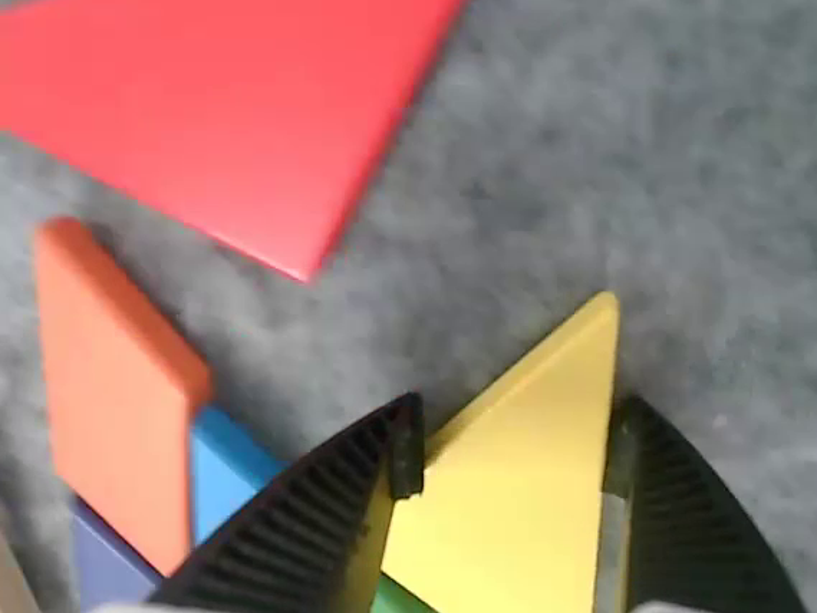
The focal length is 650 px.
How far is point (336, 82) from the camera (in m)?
0.090
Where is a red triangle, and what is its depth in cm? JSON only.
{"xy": [237, 98], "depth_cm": 9.1}
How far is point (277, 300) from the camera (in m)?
0.112
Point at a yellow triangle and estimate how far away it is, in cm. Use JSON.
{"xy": [496, 544], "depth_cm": 12.3}
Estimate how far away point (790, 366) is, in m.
0.114
